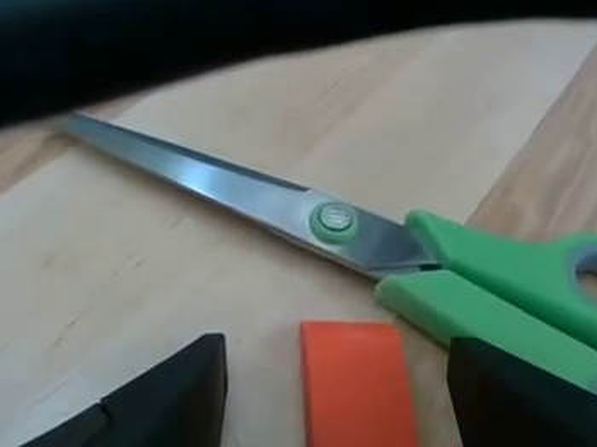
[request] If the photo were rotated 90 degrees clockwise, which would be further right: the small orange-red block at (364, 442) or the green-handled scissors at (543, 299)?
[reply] the green-handled scissors
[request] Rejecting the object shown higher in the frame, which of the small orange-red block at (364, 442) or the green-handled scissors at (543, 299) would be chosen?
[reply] the small orange-red block
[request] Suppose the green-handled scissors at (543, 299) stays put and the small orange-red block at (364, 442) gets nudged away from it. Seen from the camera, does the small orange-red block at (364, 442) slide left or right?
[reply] left
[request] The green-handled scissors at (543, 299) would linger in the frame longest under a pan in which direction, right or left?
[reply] right
